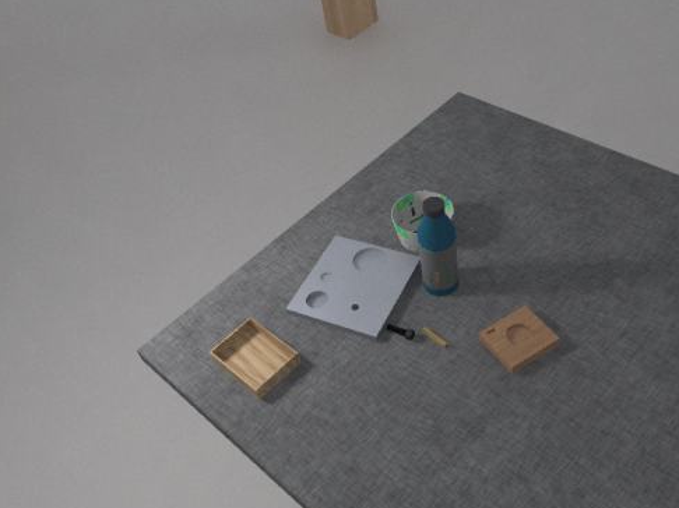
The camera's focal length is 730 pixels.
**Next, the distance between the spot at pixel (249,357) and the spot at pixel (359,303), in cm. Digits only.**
18

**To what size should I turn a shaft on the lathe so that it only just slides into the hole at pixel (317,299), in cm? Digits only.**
3

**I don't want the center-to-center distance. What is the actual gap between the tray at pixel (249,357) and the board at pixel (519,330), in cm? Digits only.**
25

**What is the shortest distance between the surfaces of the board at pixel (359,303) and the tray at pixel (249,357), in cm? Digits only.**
5

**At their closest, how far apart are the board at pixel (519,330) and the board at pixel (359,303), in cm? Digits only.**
13

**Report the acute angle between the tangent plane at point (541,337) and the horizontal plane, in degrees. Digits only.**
0

